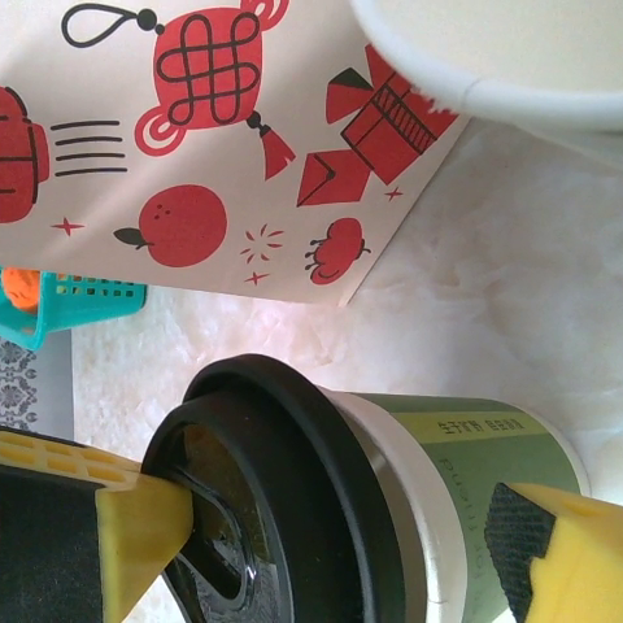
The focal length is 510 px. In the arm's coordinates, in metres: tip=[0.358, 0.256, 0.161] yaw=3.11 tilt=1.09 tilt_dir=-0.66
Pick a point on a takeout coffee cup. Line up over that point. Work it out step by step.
Takeout coffee cup: at (342, 502)
Going straight down, the gripper lands at: (329, 493)
Offset right in the image ≈ 0.003 m
Offset up in the image ≈ -0.002 m
Image right, in the arm's axes = (cos(yaw), sin(yaw)) = (cos(3.11), sin(3.11)) = (-1.000, 0.032)
Image up, in the arm's axes = (-sin(yaw), cos(yaw)) = (-0.032, -1.000)
Move = offset right × image right + offset up × image up = 0.003 × (-1.000, 0.032) + (-0.002) × (-0.032, -1.000) = (-0.003, 0.002) m
Target = tip + move = (0.358, 0.256) + (-0.003, 0.002) = (0.355, 0.258) m
Length of the move = √((-0.003)² + 0.002²) = 0.004 m
Lined up before the move (within 0.02 m)? 0.004 < 0.02, so yes
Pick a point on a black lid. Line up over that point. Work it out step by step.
Black lid: at (293, 541)
Going straight down, the gripper lands at: (329, 493)
Offset right in the image ≈ -0.001 m
Offset up in the image ≈ -0.009 m
Image right, in the arm's axes = (cos(yaw), sin(yaw)) = (cos(3.11), sin(3.11)) = (-1.000, 0.032)
Image up, in the arm's axes = (-sin(yaw), cos(yaw)) = (-0.032, -1.000)
Move = offset right × image right + offset up × image up = -0.001 × (-1.000, 0.032) + (-0.009) × (-0.032, -1.000) = (0.001, 0.009) m
Target = tip + move = (0.358, 0.256) + (0.001, 0.009) = (0.359, 0.265) m
Length of the move = √(0.001² + 0.009²) = 0.009 m
Lined up before the move (within 0.02 m)? 0.009 < 0.02, so yes
